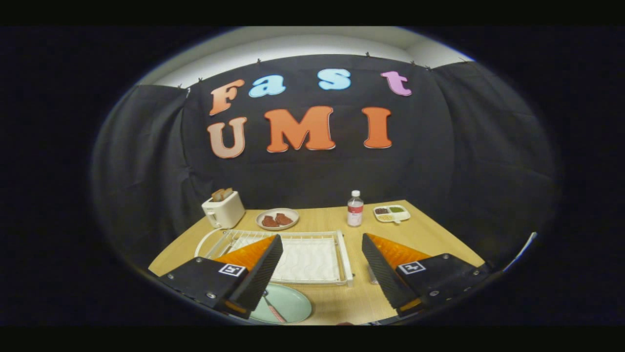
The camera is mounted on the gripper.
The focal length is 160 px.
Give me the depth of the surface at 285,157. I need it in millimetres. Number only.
811
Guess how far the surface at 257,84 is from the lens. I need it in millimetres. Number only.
687
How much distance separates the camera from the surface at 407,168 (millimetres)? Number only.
787
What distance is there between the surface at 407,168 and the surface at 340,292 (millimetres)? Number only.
770
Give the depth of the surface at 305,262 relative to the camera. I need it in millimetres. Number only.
427
